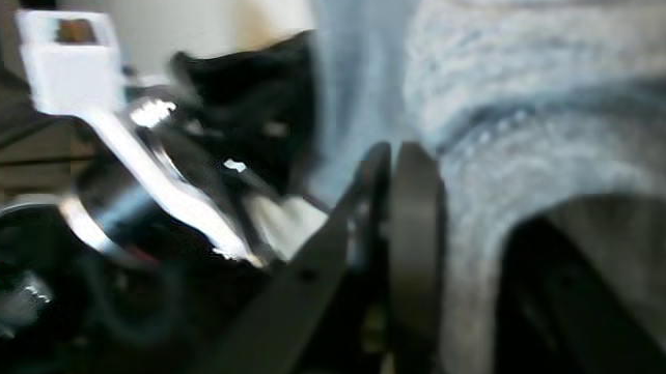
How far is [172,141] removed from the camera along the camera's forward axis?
0.23 meters

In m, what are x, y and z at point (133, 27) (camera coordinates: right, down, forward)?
(-0.176, -0.143, 0.574)

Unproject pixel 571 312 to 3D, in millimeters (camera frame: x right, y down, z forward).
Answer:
(32, 17, 71)

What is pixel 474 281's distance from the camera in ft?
0.29

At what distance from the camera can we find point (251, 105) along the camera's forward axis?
0.23 meters

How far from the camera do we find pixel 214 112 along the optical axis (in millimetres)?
231

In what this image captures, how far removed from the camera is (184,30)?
48.7 centimetres

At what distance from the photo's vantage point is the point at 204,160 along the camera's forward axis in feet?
0.76

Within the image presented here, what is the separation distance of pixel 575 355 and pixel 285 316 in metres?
0.04

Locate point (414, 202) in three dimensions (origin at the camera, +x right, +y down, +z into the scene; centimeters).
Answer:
(1.3, 0.3, 9.1)

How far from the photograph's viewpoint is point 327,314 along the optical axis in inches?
3.02

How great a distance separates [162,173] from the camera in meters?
0.23

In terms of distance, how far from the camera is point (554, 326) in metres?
0.07
